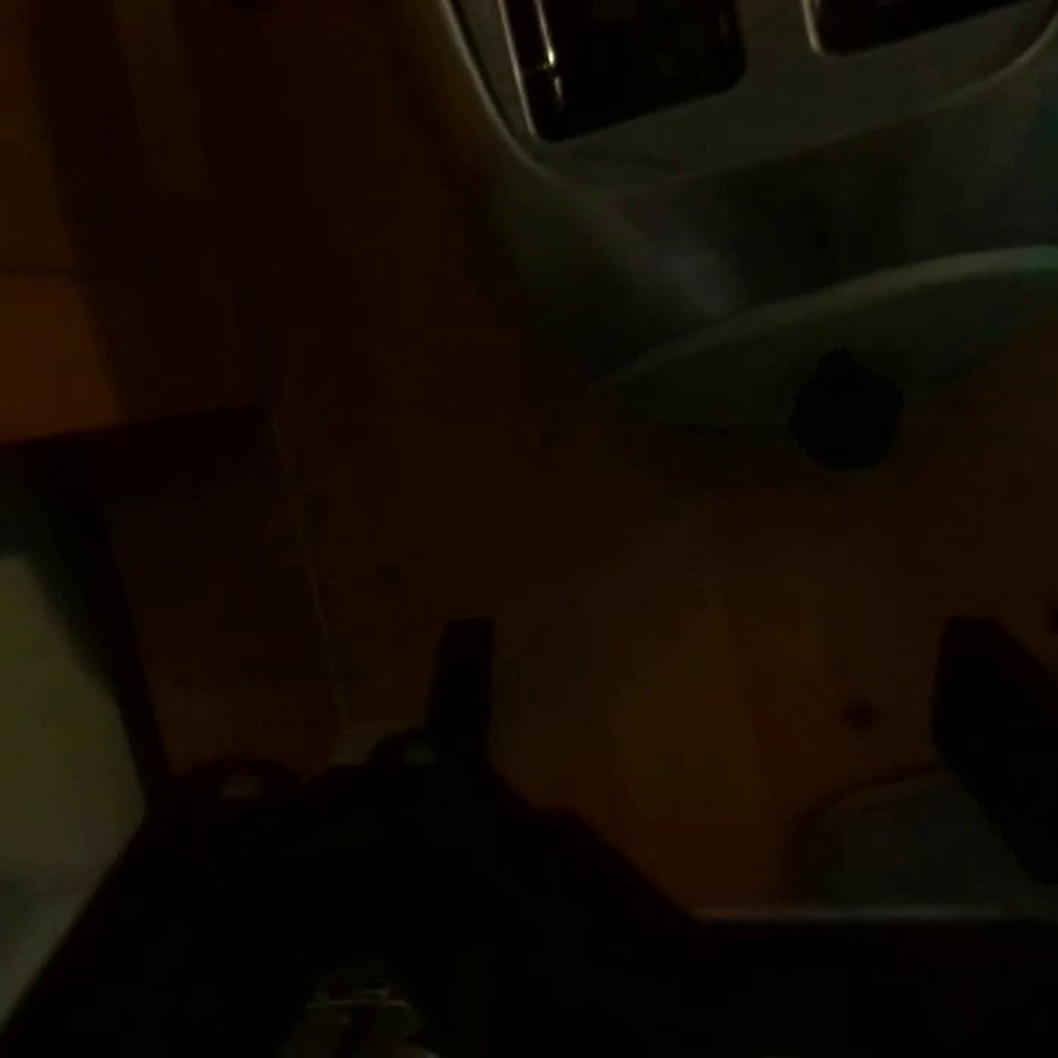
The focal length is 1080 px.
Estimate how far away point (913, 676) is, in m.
0.371
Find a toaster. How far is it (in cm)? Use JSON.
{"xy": [753, 219], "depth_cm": 18.7}
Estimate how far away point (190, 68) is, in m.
0.384
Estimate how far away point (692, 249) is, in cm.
19.1
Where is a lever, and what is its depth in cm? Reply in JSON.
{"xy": [847, 413], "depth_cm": 21.5}
